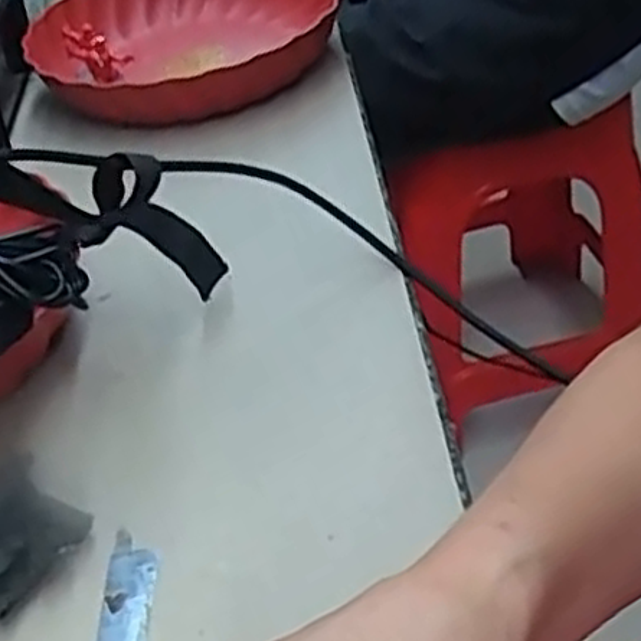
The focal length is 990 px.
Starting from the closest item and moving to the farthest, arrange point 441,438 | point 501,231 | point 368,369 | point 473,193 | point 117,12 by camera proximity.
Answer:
1. point 441,438
2. point 368,369
3. point 117,12
4. point 473,193
5. point 501,231

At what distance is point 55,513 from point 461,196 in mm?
829

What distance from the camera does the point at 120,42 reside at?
0.818 m

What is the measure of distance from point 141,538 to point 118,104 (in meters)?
0.334

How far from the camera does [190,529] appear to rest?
1.410 feet

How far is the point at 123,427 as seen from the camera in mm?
484

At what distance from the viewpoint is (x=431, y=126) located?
39.98 inches

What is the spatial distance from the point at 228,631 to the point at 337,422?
0.123m

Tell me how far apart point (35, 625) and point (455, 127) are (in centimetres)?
74.1

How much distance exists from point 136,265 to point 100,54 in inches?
9.75

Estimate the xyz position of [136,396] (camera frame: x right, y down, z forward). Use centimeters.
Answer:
(-9.3, 3.9, 49.8)

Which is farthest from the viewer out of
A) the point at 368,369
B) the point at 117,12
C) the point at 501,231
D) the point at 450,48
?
the point at 501,231

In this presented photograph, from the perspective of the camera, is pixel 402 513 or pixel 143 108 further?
pixel 143 108

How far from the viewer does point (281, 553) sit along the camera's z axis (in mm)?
417

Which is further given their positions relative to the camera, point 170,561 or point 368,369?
point 368,369

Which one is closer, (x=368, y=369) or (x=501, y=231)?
(x=368, y=369)

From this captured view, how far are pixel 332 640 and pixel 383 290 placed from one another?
0.329 m

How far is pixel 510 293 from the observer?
1691 millimetres

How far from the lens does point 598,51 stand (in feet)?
3.388

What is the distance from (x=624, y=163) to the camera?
1190 millimetres

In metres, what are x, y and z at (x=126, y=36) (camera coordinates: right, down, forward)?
(-0.161, -0.235, 0.815)

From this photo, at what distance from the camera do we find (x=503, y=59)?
1.011 m

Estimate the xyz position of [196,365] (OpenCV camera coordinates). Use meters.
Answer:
(-0.065, 0.023, 0.517)
